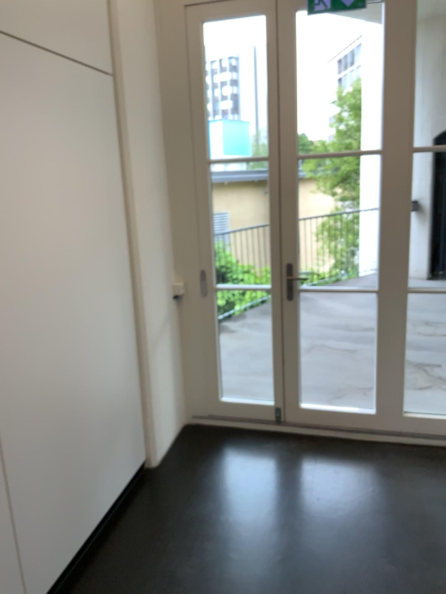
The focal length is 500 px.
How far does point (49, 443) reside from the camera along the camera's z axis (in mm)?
1967

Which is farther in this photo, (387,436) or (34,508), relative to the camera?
(387,436)

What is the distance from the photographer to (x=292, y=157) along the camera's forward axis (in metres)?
2.89

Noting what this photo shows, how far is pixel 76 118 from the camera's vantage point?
213 centimetres

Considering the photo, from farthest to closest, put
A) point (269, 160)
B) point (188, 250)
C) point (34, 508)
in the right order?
point (188, 250), point (269, 160), point (34, 508)

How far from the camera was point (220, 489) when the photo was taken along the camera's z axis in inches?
105

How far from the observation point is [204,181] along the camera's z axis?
306 centimetres

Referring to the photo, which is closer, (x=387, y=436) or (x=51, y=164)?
(x=51, y=164)

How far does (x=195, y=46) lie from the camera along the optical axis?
2.88 metres

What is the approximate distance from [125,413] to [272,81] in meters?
1.98

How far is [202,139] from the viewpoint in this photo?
300 cm

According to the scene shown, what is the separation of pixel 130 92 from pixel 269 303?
1.44 m

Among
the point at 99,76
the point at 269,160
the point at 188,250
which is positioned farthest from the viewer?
the point at 188,250

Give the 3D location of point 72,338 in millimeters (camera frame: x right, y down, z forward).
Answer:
(-635, 205, 2123)

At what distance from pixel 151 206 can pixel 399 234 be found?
1.41m

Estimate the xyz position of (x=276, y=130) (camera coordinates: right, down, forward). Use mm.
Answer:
(308, -910, 2842)

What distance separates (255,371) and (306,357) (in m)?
0.54

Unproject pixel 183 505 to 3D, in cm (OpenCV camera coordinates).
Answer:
(-20, 110, 255)

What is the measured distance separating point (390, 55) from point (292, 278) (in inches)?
51.7

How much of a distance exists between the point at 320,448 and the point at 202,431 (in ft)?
2.55

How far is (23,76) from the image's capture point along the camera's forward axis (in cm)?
179

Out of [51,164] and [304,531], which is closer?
[51,164]

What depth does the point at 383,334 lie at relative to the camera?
2936 millimetres
